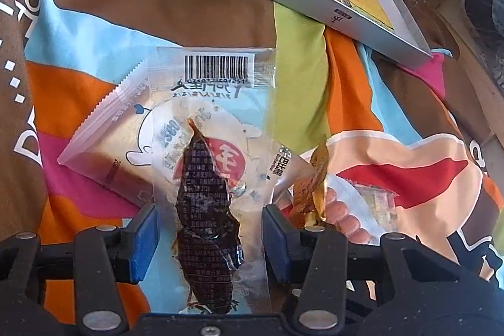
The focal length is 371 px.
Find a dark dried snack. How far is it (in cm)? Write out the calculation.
Pixel: (207, 205)
Endpoints: (180, 223), (237, 220)
Size in pixels = √((237 − 180)² + (223 − 220)²) = 57 px
Real size ≈ 2.2 cm
Distance from the camera = focal length × real size ÷ size in pixels = 371 × 2.2 ÷ 57 = 14.3 cm
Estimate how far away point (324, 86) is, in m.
0.344
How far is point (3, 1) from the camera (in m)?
0.154
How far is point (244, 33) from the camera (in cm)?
30.1
